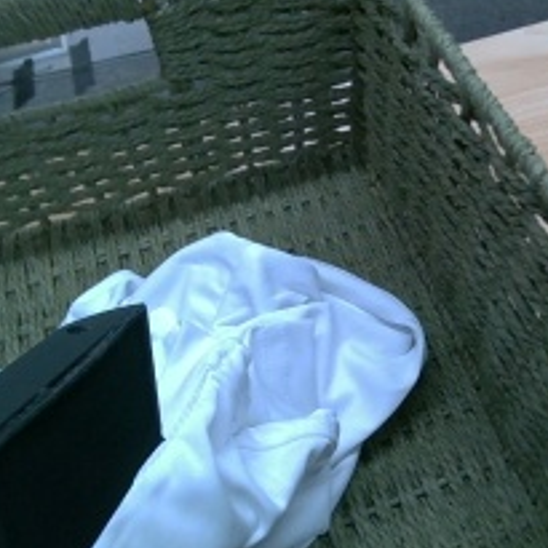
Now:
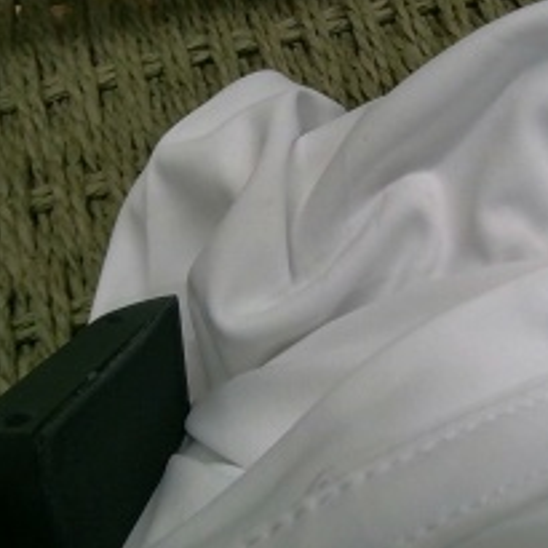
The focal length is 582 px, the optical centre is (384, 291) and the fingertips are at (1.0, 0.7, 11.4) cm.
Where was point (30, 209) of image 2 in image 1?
[18, 335]
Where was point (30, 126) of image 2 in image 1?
[20, 299]
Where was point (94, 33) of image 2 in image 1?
[53, 251]
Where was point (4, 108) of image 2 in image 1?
[8, 290]
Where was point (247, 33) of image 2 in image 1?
[124, 246]
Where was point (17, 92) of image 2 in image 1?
[15, 283]
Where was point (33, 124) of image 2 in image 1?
[22, 297]
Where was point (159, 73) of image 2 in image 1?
[81, 269]
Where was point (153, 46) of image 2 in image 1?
[80, 256]
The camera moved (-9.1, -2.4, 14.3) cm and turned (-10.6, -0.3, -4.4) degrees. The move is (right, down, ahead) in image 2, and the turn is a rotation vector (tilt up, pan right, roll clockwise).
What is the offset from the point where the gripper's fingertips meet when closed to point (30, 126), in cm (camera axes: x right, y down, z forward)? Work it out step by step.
Same point in image 1: (20, 299)
Lens distortion: small
Without the rotation = (20, 299) rotated by (10.6, 0.3, 4.4) degrees = (22, 162)
Shift in y = 162 - 126 = 36 px
Pixels from centre = 162 - 291 = -129 px
Depth = (focal length × move down - pixels from centre × move ahead) / shift = (582 × (-2.4) - (-129) × 14.3) / 36 = (-1396.8 - (-1844.7)) / 36 = 447.9 / 36 = 12.4 cm
Right of the camera = (x - centre x) × depth / focal length = (30 - 384) × 12.4 / 582 = -7.5 cm
Down from the camera = (y - centre y) × depth / focal length = (126 - 291) × 12.4 / 582 = -3.5 cm
From the fingertips = (right, down, depth) - fingertips = (-7.5, -3.5, 12.4) - (1.0, 0.7, 11.4) = (-8.5, -4.2, 1.0) cm
Would the fingertips close on that exact spot? no
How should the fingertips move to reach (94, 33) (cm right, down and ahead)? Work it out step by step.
Same point in image 1: (53, 251)
Lens distortion: small
Without the rotation = (53, 251) rotated by (10.6, 0.3, 4.4) degrees = (54, 114)
Shift in y = 114 - 33 = 81 px
Pixels from centre = 114 - 291 = -177 px
Depth = (focal length × move down - pixels from centre × move ahead) / shift = (582 × (-2.4) - (-177) × 14.3) / 81 = (-1396.8 - (-2531.1)) / 81 = 1134.3 / 81 = 14.0 cm
Right of the camera = (x - centre x) × depth / focal length = (94 - 384) × 14.0 / 582 = -7.0 cm
Down from the camera = (y - centre y) × depth / focal length = (33 - 291) × 14.0 / 582 = -6.2 cm
From the fingertips = (right, down, depth) - fingertips = (-7.0, -6.2, 14.0) - (1.0, 0.7, 11.4) = (-8.0, -6.9, 2.6) cm
Would the fingertips close on that exact spot? no
